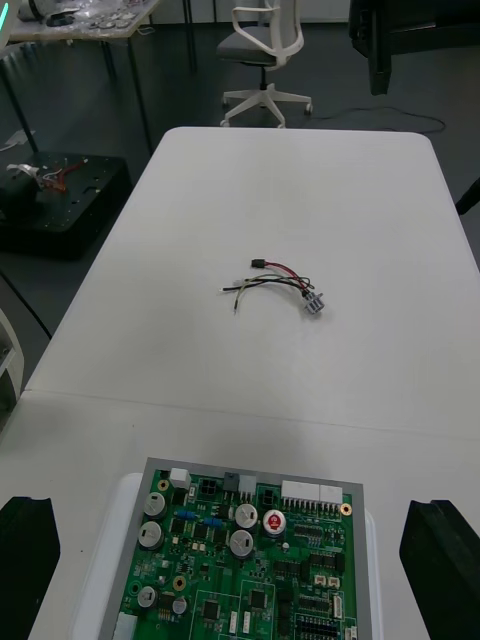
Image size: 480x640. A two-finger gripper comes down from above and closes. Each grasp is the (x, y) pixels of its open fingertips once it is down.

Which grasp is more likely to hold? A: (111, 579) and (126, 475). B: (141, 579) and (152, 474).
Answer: B

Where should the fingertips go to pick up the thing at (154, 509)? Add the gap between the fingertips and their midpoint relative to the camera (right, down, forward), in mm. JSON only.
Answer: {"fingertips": [[115, 523], [179, 523]], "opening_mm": 53, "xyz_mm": [-72, 166, 321]}

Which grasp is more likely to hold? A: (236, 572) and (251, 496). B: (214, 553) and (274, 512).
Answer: A

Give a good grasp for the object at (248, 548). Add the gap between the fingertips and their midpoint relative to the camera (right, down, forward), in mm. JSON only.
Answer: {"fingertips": [[227, 500], [264, 567]], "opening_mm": 57, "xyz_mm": [8, 169, 313]}

